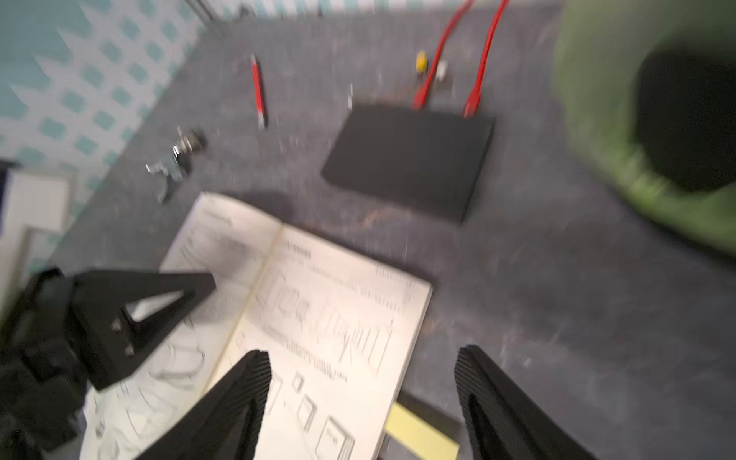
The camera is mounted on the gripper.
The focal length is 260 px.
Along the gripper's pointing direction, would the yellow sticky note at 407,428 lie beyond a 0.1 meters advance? no
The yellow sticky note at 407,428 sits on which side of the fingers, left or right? right
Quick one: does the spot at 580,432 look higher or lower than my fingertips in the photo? lower
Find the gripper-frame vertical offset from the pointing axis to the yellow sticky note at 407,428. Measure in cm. down: 12.8
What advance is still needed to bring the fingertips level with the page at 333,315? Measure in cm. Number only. 12.3
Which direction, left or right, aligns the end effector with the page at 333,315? left
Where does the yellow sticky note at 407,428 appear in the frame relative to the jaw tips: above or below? below
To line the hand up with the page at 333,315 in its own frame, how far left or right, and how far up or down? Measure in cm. left: 2.9 / down: 9.7
